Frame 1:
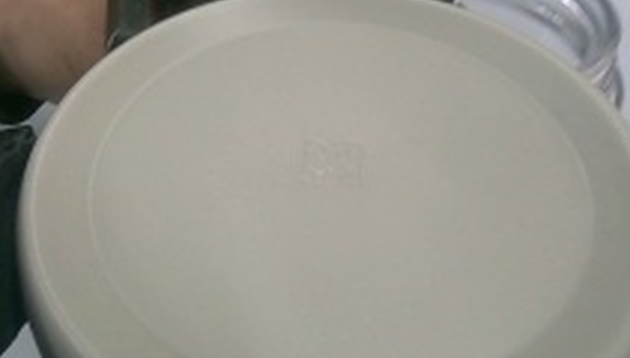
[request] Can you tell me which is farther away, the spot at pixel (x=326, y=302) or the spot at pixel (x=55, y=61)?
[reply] As for the spot at pixel (x=326, y=302) and the spot at pixel (x=55, y=61), the farther away is the spot at pixel (x=55, y=61).
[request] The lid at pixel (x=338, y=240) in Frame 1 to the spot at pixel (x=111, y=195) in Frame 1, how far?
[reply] The vector from the lid at pixel (x=338, y=240) in Frame 1 to the spot at pixel (x=111, y=195) in Frame 1 has a length of 2.7 cm.
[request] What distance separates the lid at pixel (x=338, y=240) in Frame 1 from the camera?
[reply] The z-distance from the camera to the lid at pixel (x=338, y=240) in Frame 1 is 7.4 cm.
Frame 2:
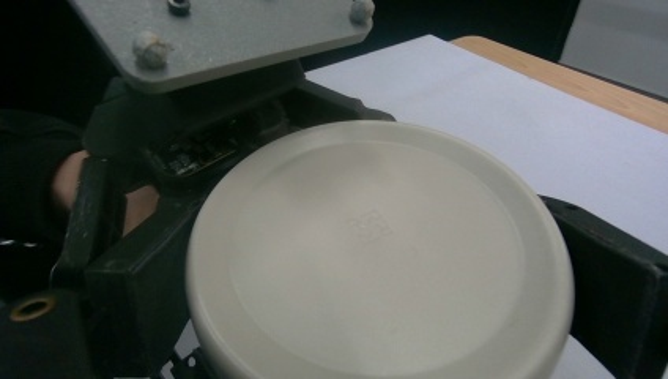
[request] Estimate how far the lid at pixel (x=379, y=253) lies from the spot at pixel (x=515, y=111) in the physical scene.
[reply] The spot at pixel (x=515, y=111) and the lid at pixel (x=379, y=253) sit about 38.4 cm from each other.
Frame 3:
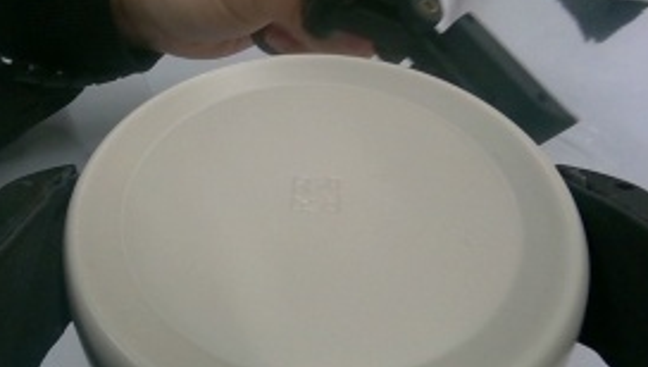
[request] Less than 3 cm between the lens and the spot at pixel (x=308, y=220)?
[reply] no
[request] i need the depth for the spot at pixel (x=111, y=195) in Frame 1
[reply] Measured from the camera, the spot at pixel (x=111, y=195) in Frame 1 is 7.6 cm away.
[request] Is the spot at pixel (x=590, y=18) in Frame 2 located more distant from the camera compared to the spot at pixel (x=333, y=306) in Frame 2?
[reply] yes
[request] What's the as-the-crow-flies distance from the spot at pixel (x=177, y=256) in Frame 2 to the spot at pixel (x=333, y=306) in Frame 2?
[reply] In the real scene, the spot at pixel (x=177, y=256) in Frame 2 and the spot at pixel (x=333, y=306) in Frame 2 are separated by 3.5 cm, point to point.
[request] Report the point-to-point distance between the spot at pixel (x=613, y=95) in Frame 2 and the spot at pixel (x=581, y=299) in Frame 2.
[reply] The straight-line distance between the spot at pixel (x=613, y=95) in Frame 2 and the spot at pixel (x=581, y=299) in Frame 2 is 48.8 cm.
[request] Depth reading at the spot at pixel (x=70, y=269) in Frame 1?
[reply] The z-distance from the camera to the spot at pixel (x=70, y=269) in Frame 1 is 6.9 cm.
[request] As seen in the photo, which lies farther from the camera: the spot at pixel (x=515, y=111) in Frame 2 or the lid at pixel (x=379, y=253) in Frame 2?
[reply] Between the lid at pixel (x=379, y=253) in Frame 2 and the spot at pixel (x=515, y=111) in Frame 2, the one that lies farther from the camera is the spot at pixel (x=515, y=111) in Frame 2.
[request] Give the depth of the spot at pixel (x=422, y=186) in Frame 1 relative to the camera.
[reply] Judging by eye, the spot at pixel (x=422, y=186) in Frame 1 is 7.9 cm from the camera.
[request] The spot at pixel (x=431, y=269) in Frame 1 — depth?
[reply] Measured from the camera, the spot at pixel (x=431, y=269) in Frame 1 is 7.2 cm away.
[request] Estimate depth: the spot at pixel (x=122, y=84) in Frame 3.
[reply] Looking through the camera, the spot at pixel (x=122, y=84) in Frame 3 is about 34.8 cm away.
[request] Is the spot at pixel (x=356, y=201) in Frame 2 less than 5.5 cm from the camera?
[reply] no
